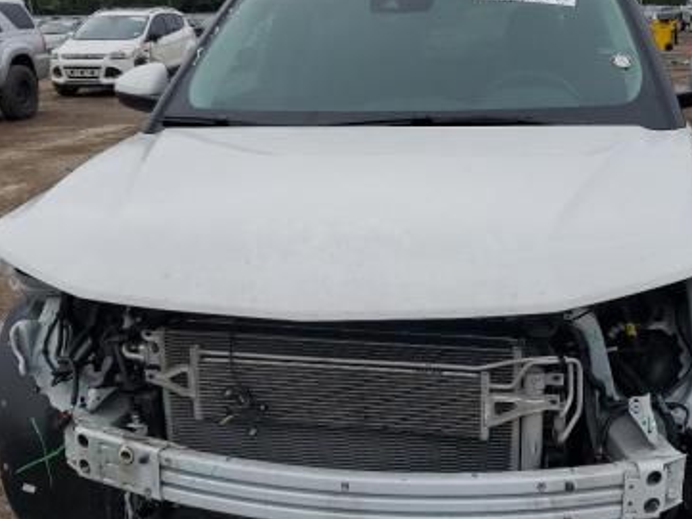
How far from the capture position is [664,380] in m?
2.39

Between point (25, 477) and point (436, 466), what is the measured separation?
1.14 metres

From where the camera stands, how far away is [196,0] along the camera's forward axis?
269 feet

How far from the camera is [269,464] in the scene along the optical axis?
7.42 feet

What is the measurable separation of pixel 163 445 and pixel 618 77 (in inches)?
80.7

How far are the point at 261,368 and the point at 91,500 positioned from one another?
662mm

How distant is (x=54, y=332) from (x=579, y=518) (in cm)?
143

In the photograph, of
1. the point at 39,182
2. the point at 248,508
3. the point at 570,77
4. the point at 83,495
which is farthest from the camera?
the point at 39,182

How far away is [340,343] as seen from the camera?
2.33m

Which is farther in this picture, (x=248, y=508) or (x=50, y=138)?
(x=50, y=138)

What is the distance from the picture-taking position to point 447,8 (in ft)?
12.2

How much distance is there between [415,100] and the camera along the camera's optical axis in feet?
11.2

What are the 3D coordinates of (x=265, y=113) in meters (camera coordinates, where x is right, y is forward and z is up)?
(-0.28, 3.50, 0.51)

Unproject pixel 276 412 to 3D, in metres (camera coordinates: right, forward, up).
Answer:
(-0.17, 2.42, -0.38)

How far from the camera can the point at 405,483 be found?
2.13m

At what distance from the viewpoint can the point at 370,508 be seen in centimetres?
214

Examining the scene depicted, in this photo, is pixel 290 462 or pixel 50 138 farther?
pixel 50 138

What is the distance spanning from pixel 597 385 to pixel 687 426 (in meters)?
0.23

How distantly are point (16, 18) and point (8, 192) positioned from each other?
6997 millimetres

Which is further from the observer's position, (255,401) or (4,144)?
(4,144)

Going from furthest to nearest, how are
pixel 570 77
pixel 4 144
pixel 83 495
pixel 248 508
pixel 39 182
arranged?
pixel 4 144 > pixel 39 182 > pixel 570 77 > pixel 83 495 > pixel 248 508

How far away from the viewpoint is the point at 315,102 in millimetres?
3510

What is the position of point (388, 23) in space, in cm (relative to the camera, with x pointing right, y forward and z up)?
(16, 375, 90)
